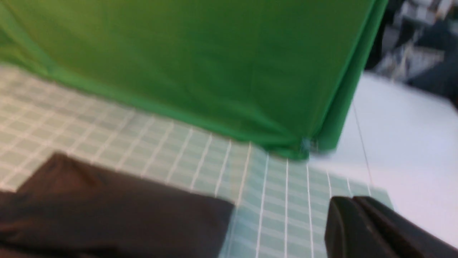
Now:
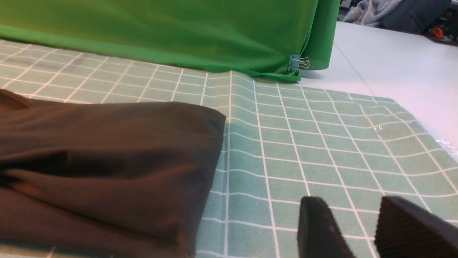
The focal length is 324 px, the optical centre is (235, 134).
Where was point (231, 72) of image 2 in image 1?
[250, 145]
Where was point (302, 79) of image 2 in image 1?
[310, 158]
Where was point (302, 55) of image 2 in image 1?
[313, 138]
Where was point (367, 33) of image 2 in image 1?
[393, 93]
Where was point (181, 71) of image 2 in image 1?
[210, 139]
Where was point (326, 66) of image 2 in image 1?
[335, 146]
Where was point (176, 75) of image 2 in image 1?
[205, 145]
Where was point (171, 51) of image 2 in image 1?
[204, 119]
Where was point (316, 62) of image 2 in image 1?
[325, 143]
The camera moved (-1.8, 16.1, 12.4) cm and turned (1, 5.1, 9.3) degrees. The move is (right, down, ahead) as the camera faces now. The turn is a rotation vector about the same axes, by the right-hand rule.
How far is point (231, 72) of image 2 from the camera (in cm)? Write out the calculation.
Same point in image 1: (250, 145)
Lens distortion: small
Without the rotation = (250, 145) rotated by (-1, -5.1, -9.3) degrees = (223, 150)
Shift in y = 150 - 72 = 78 px
Pixels from centre = 150 - 134 = 16 px
Depth = (focal length · move down - pixels from centre · move ahead) / shift = (324 · 16.1 - 16 · 12.4) / 78 = (5216.4 - 198.4) / 78 = 5018 / 78 = 64.3 cm
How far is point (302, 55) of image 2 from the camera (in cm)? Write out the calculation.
Same point in image 1: (313, 138)
Lens distortion: small
Without the rotation = (313, 138) rotated by (-1, -5.1, -9.3) degrees = (283, 133)
Shift in y = 133 - 55 = 78 px
Pixels from centre = 133 - 134 = -1 px
Depth = (focal length · move down - pixels from centre · move ahead) / shift = (324 · 16.1 - (-1) · 12.4) / 78 = (5216.4 - (-12.4)) / 78 = 5228.8 / 78 = 67.0 cm
